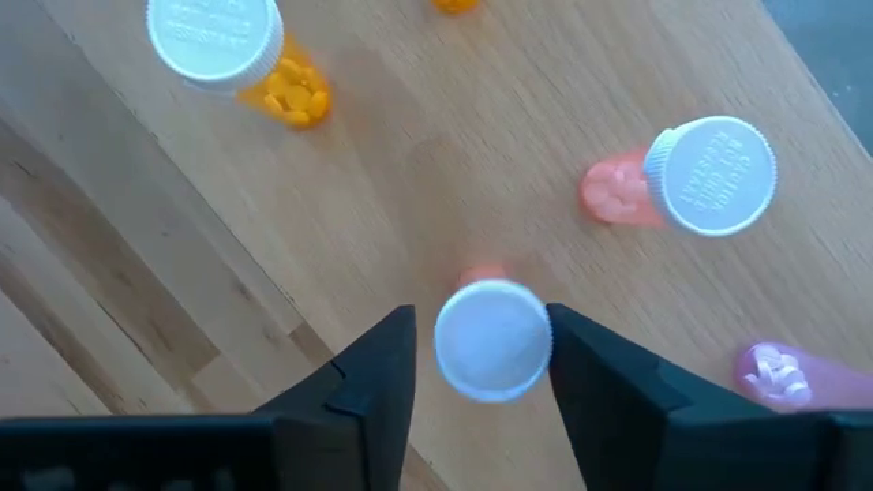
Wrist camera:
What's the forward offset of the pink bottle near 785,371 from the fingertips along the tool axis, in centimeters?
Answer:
3.3 centimeters
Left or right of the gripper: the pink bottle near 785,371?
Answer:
right
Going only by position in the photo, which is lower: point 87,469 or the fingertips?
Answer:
point 87,469
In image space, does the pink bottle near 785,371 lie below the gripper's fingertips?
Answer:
yes
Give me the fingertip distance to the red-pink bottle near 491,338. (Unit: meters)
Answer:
0.013 meters
